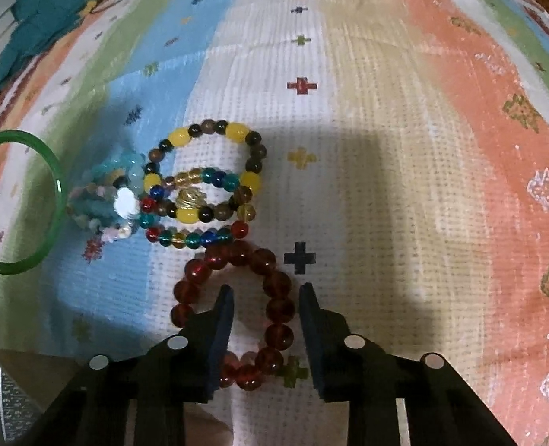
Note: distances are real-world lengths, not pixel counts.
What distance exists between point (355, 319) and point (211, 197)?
0.101m

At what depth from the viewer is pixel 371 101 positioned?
0.503 ft

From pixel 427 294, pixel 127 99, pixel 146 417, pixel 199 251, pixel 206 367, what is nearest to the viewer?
pixel 146 417

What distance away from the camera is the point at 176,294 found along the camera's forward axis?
0.132 m

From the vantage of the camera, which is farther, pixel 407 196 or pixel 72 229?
pixel 72 229

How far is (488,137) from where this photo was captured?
0.134 m

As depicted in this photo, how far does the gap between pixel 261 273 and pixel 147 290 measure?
69mm

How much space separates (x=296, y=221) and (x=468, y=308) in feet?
0.347

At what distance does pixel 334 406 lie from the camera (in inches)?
3.90

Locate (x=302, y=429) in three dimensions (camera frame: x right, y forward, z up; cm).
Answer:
(1.3, 9.7, -9.7)

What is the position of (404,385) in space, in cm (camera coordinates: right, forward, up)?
(4.0, 6.3, -5.0)

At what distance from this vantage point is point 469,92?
0.481 ft

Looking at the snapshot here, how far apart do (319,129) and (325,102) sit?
23 millimetres

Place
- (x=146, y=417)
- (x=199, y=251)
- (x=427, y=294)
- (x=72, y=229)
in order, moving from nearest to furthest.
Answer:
(x=146, y=417) → (x=427, y=294) → (x=199, y=251) → (x=72, y=229)

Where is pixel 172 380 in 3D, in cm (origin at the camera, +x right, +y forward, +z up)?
(-2.9, 6.2, -4.4)

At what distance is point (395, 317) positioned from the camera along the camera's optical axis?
0.112 metres

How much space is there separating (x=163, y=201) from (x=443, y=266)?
16.5cm

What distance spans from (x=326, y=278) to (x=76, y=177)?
21.4 centimetres

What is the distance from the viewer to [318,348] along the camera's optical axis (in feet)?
0.263

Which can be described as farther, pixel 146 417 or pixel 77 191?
pixel 77 191

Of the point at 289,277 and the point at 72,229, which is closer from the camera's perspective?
the point at 289,277

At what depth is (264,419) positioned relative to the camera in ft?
0.336

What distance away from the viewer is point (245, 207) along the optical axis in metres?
0.141
